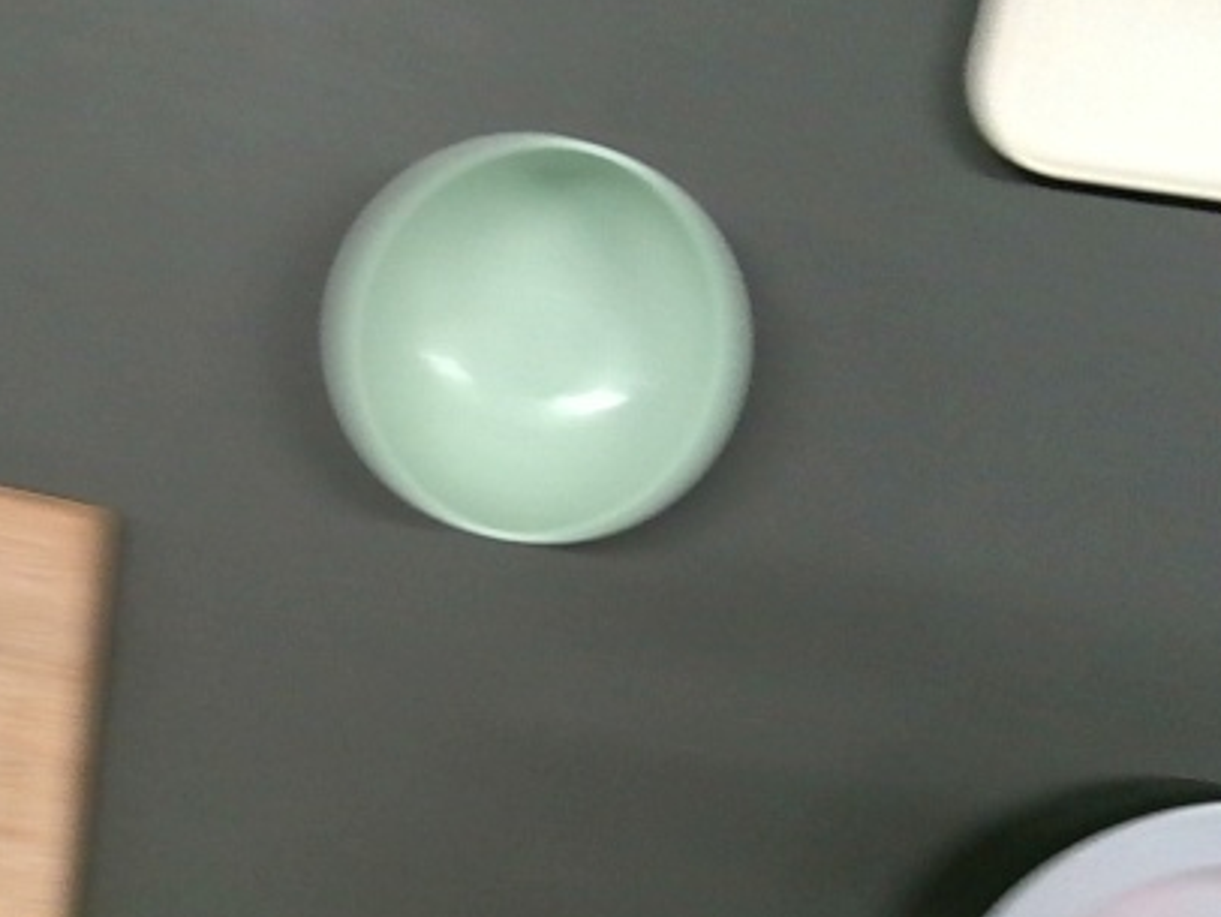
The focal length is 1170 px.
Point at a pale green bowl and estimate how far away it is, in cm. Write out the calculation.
Location: (539, 305)
Endpoints: (536, 136), (536, 542)
Apparent span = 542 - 136 = 406 px
Real span ~ 13.7 cm
Distance from the camera = focal length * real span / apparent span = 1170 * 13.7 / 406 = 39.5 cm
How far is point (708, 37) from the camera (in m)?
0.41
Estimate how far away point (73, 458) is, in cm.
46.9
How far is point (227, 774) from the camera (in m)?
0.50
